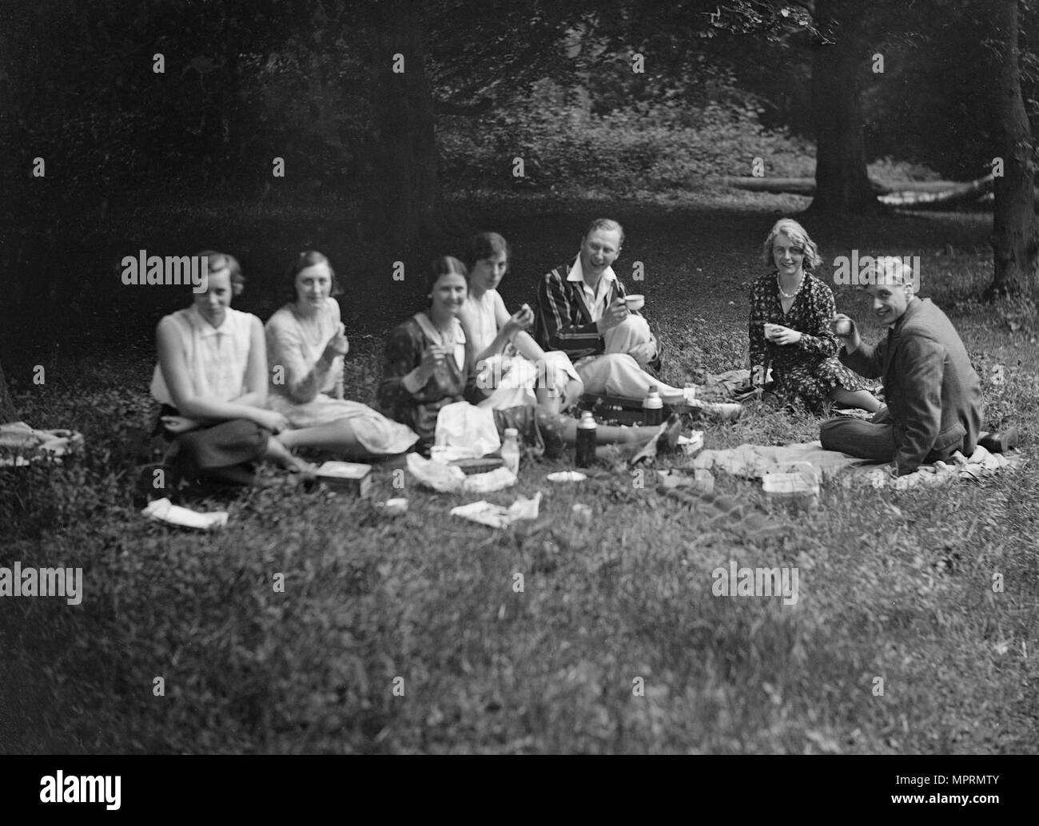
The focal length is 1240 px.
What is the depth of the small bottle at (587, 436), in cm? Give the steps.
Edge pixels: (587, 411), (585, 468)
Real span ≈ 30.5 cm
Apparent span = √((587 - 585)² + (468 - 411)²) = 57 px
Depth = focal length × real span / apparent span = 1240 × 30.5 / 57 = 663.5 cm
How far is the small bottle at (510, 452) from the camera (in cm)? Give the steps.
Edge pixels: (512, 428), (512, 473)
Real span ≈ 23.8 cm
Apparent span = 473 - 428 = 45 px
Depth = focal length × real span / apparent span = 1240 × 23.8 / 45 = 655.8 cm
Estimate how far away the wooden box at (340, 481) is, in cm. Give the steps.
Edge pixels: (315, 475), (371, 481)
Real span ≈ 27.5 cm
Apparent span = √((371 - 315)² + (481 - 475)²) = 56 px
Depth = focal length × real span / apparent span = 1240 × 27.5 / 56 = 608.9 cm
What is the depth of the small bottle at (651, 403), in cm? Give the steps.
Edge pixels: (651, 386), (654, 425)
Real span ≈ 22.4 cm
Apparent span = √((654 - 651)² + (425 - 386)²) = 39 px
Depth = focal length × real span / apparent span = 1240 × 22.4 / 39 = 712.2 cm
